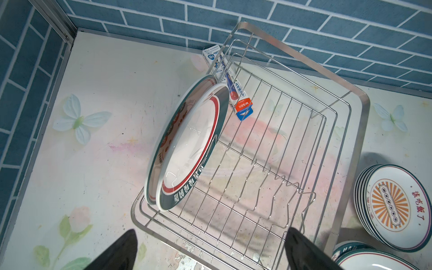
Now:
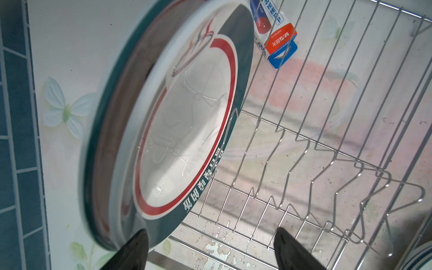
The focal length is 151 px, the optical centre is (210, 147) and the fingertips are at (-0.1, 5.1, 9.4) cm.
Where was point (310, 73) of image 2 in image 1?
[260, 126]
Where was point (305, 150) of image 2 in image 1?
[258, 174]
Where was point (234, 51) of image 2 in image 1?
[218, 105]
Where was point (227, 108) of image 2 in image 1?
[210, 135]
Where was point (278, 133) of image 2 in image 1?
[241, 161]
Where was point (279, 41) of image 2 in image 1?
[243, 105]
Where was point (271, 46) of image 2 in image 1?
[238, 107]
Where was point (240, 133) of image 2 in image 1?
[216, 157]
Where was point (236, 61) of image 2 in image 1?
[218, 109]
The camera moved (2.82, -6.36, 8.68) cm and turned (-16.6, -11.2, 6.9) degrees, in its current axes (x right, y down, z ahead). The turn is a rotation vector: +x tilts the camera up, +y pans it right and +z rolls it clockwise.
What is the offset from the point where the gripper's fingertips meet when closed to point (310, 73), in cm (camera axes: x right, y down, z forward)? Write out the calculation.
In image 1: (260, 126)
Lens distortion: small
Without the rotation = (260, 126) rotated by (16.6, 11.2, -6.9) degrees = (296, 64)
Parallax in x = 296 - 310 = -14 px
Pixels from centre = 296 - 210 = 86 px
Depth = (focal length · move right - pixels from centre · move ahead) / parallax = (151 · 2.82 - 86 · 8.68) / (-14) = (425.82 - 746.48) / (-14) = -320.66 / (-14) = 22.9 cm
Right of the camera ≈ 15.2 cm
Down from the camera ≈ -10.5 cm
Offset = (right, down, depth) - fingertips = (15.2, -10.5, 22.9) - (-0.1, 5.1, 9.4) = (15.3, -15.6, 13.5) cm
Would the fingertips close on that exact spot? no
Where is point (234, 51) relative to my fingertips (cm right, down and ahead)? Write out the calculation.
In image 1: (218, 105)
Lens distortion: small
Without the rotation = (218, 105) rotated by (16.6, 11.2, -6.9) degrees = (243, 47)
Parallax in x = 243 - 234 = 9 px, too small to triangulate
Depth by eye ≈ 13.1 cm
Right of the camera ≈ 2.1 cm
Down from the camera ≈ -7.8 cm
Offset = (right, down, depth) - fingertips = (2.1, -7.8, 13.1) - (-0.1, 5.1, 9.4) = (2.2, -12.9, 3.7) cm
Would the fingertips close on that exact spot? no
